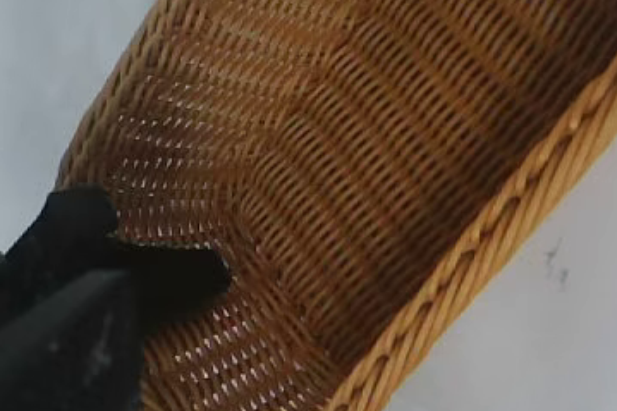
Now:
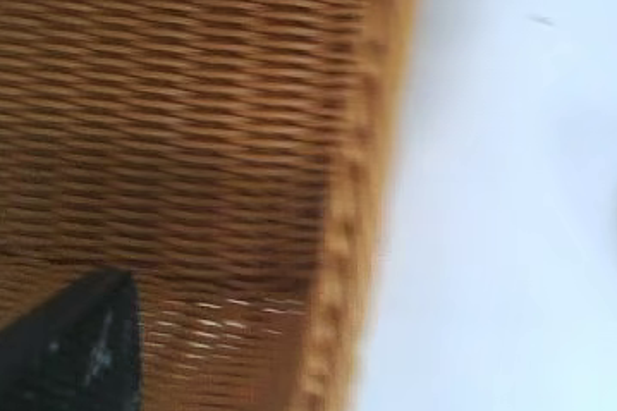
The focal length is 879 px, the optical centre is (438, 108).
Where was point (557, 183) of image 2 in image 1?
out of view
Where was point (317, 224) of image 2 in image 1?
out of view
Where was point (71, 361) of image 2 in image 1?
on the gripper
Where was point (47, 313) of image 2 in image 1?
on the gripper
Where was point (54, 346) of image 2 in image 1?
on the gripper
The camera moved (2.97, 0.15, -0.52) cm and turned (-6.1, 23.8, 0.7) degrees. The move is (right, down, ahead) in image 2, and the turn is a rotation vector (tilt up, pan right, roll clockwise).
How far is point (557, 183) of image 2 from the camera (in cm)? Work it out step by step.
Same point in image 1: out of view, so can't triangulate
Depth ≈ 31.0 cm
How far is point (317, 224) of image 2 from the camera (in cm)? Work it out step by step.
Same point in image 1: out of view, so can't triangulate
Depth ≈ 31.3 cm
